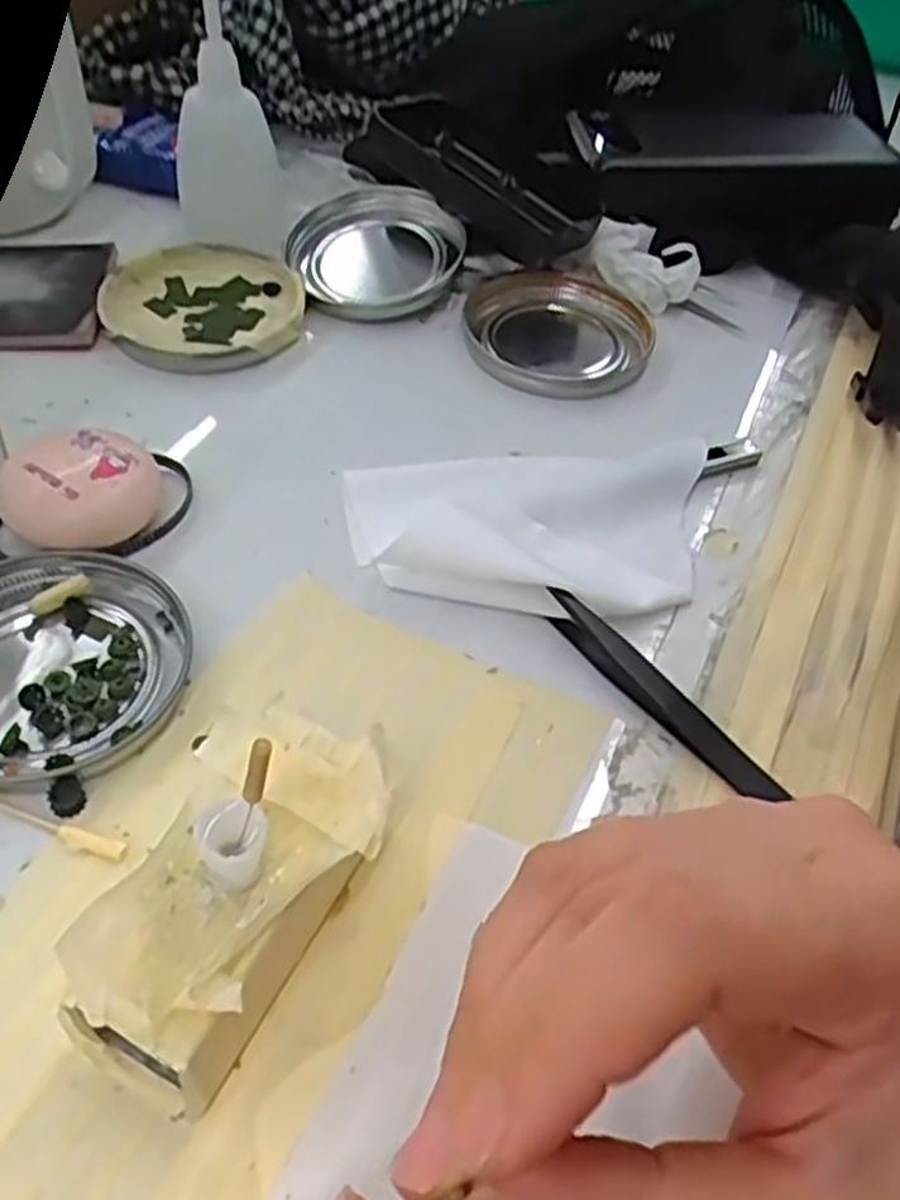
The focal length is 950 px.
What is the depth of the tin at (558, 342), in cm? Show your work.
Opposite edges: (462, 310), (650, 357)
True size ≈ 8.1 cm
Apparent size = √((650 - 462)² + (357 - 310)²) = 194 px
Depth = focal length · true size / apparent size = 950 · 8.1 / 194 = 39.7 cm
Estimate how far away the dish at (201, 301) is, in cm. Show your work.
Opposite edges: (97, 308), (305, 308)
True size ≈ 8.5 cm
Apparent size = 305 - 97 = 208 px
Depth = focal length · true size / apparent size = 950 · 8.5 / 208 = 38.8 cm
